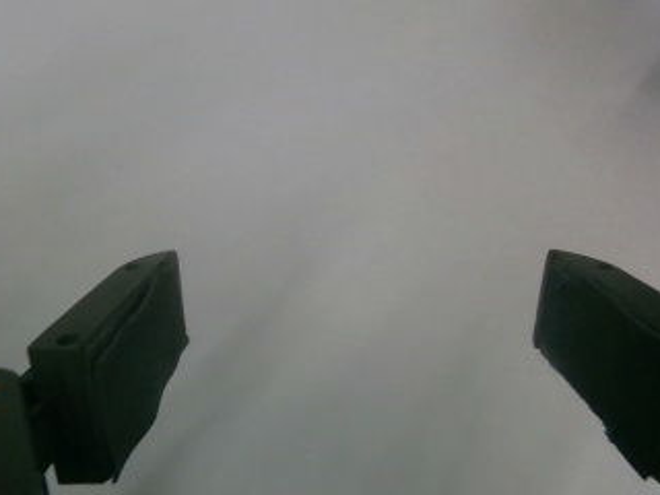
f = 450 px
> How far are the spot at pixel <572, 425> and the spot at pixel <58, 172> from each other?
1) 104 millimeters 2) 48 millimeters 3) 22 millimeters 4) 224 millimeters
4) 224 millimeters
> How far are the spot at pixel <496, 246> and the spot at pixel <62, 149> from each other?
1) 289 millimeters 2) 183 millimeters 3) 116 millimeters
2) 183 millimeters
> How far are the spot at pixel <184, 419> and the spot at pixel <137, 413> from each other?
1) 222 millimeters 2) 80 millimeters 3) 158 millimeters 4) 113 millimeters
2) 80 millimeters
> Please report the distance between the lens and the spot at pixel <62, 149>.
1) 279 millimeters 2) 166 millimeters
2) 166 millimeters
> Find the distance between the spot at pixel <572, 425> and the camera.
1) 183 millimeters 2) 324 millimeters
1) 183 millimeters
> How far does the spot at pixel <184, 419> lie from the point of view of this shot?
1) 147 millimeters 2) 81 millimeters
1) 147 millimeters
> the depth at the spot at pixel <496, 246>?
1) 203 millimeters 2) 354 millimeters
1) 203 millimeters
